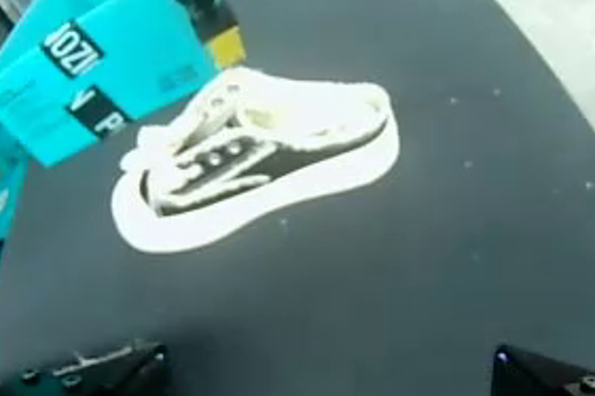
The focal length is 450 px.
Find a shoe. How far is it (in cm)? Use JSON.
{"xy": [261, 142], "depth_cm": 31.0}
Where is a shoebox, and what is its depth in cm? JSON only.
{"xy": [106, 49], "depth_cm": 43.5}
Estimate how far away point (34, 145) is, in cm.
50.1
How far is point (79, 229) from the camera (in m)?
0.447
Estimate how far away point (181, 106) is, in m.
0.508
